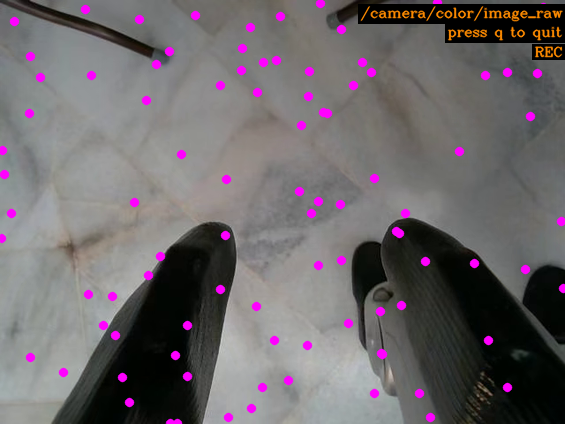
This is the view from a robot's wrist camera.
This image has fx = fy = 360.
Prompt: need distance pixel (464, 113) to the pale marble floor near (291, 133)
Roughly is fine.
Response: 31 cm

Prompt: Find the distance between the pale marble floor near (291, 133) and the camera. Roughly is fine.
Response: 67 cm

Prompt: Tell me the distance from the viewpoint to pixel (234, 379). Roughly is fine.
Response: 68 cm

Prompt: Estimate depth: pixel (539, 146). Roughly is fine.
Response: 61 cm

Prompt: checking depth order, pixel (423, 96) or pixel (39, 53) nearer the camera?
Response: pixel (423, 96)

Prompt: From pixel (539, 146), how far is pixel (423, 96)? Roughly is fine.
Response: 21 cm

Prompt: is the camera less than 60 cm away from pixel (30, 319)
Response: no

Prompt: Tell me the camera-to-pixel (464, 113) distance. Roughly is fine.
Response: 63 cm

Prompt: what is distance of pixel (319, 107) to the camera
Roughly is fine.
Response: 66 cm

